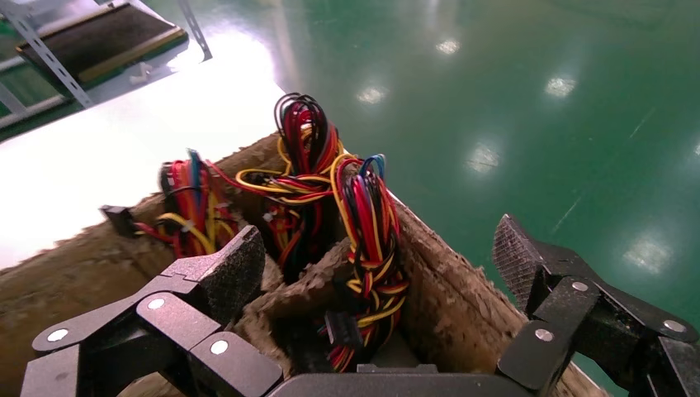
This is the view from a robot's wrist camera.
[request] Distance from camera to pixel (501, 65) minus distance to pixel (461, 174): what is it?
[reply] 0.42 metres
[request] Distance from camera to pixel (49, 26) minus distance to pixel (380, 313): what is it?
[reply] 1.34 metres
[request] Distance from camera to pixel (541, 79) minus distance to pixel (473, 174): what is it?
[reply] 0.32 metres
[request] Tell me the distance from the viewpoint to pixel (608, 142).
[reply] 1.51 metres
[request] Between pixel (541, 79) and pixel (501, 65), how far is it?
[reply] 0.22 metres
[request] Estimate how far pixel (608, 142) lies from pixel (380, 313) in the physical scene.
[reply] 1.71 metres
